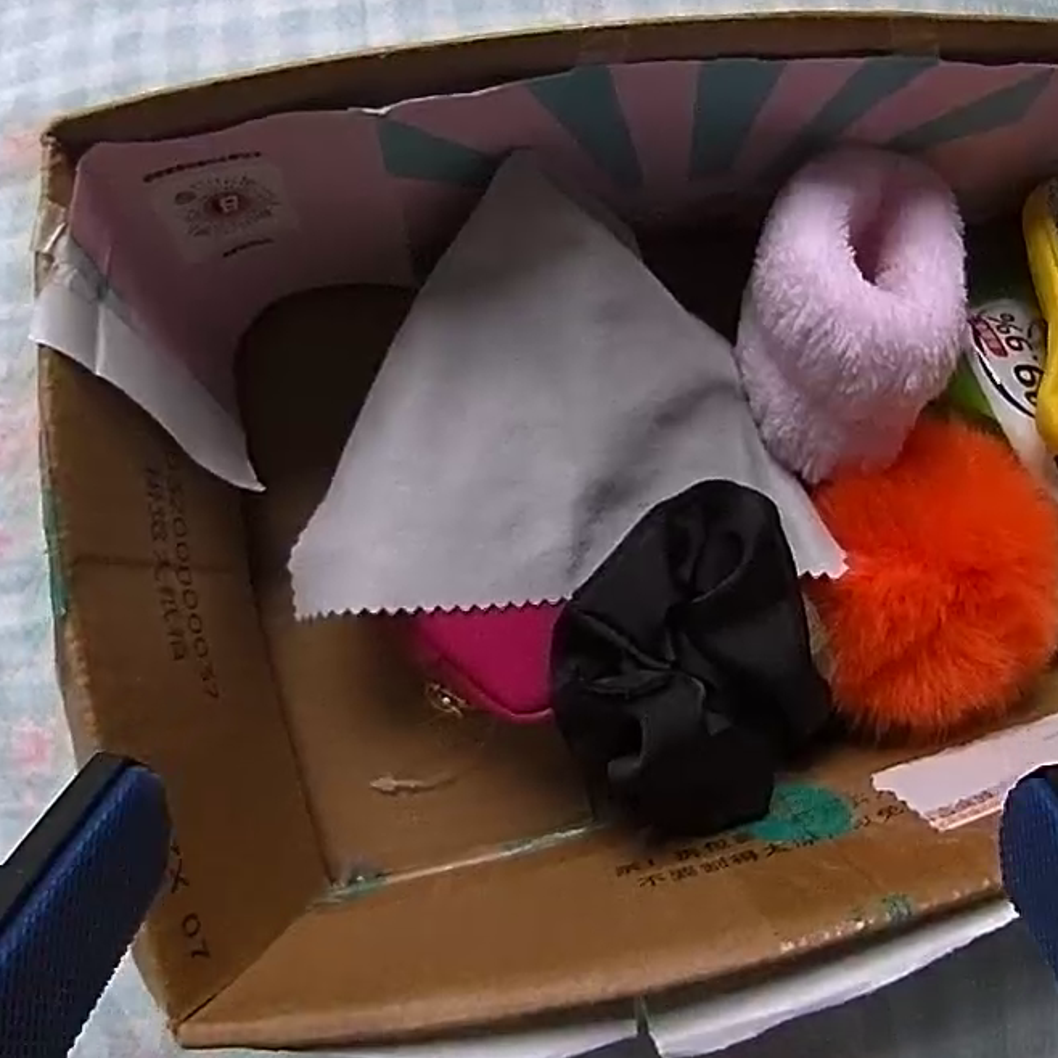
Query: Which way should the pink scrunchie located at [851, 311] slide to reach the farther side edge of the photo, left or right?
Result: left
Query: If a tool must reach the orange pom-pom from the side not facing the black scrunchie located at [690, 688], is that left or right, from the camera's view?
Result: right
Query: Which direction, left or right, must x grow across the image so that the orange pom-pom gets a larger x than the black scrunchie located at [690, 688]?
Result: right
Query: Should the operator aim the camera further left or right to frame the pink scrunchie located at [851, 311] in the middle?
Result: right
